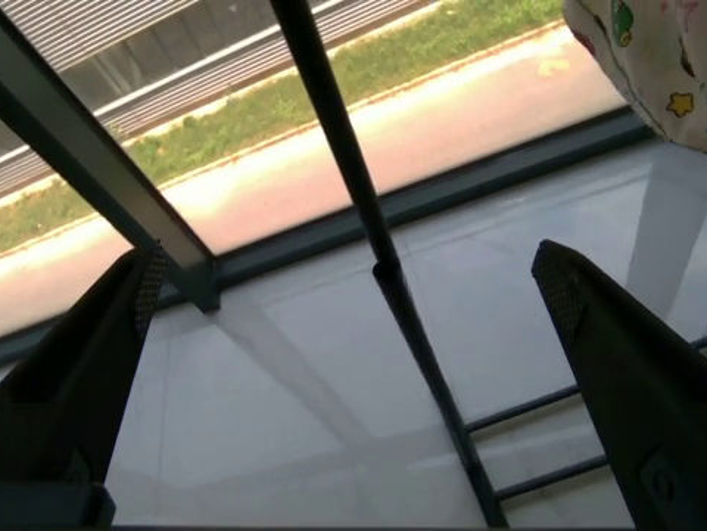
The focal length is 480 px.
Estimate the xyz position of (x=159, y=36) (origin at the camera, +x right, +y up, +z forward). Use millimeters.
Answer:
(-363, 431, 870)

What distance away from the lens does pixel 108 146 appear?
91.6cm

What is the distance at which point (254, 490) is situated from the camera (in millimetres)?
988

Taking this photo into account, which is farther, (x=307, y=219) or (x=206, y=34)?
(x=307, y=219)

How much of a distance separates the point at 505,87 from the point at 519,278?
17.74 inches

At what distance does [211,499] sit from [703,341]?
1016 millimetres

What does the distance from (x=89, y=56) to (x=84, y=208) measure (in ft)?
1.250

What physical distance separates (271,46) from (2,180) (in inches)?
25.96

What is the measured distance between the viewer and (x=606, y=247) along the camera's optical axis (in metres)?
1.116

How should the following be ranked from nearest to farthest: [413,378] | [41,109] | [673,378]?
[673,378] < [41,109] < [413,378]

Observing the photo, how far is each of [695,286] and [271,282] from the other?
0.925 metres

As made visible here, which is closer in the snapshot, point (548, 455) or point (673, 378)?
point (673, 378)

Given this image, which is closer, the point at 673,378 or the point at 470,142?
the point at 673,378

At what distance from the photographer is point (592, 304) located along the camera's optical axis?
0.592 ft

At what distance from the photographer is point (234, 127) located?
1.059 m

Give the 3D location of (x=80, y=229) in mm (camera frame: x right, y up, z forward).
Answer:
(-682, 91, 1141)

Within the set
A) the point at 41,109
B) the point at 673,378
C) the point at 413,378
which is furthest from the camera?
the point at 413,378

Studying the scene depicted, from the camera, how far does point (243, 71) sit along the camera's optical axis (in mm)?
966

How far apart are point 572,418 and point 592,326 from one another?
35.11 inches

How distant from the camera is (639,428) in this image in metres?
0.152

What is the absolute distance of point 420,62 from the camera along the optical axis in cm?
106.3

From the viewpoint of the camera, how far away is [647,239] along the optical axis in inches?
43.50

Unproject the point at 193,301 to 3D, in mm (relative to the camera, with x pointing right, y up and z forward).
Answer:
(-400, -91, 1174)
